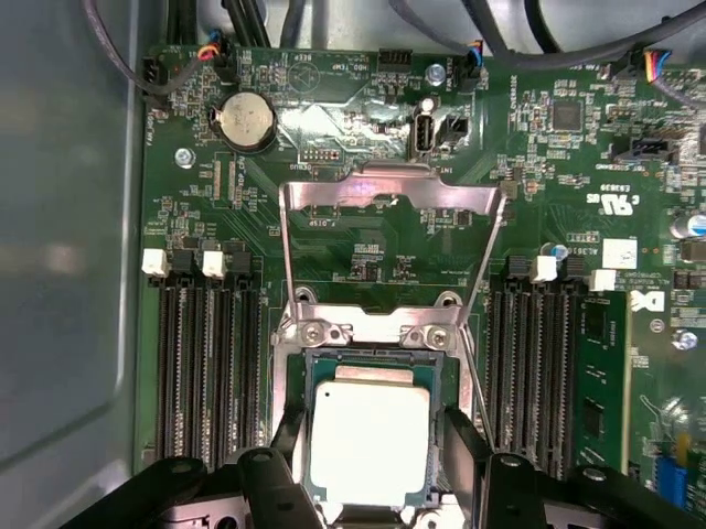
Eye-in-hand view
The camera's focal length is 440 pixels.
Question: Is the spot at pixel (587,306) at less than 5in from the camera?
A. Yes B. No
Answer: B.

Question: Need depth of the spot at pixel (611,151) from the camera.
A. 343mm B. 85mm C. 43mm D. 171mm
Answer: D.

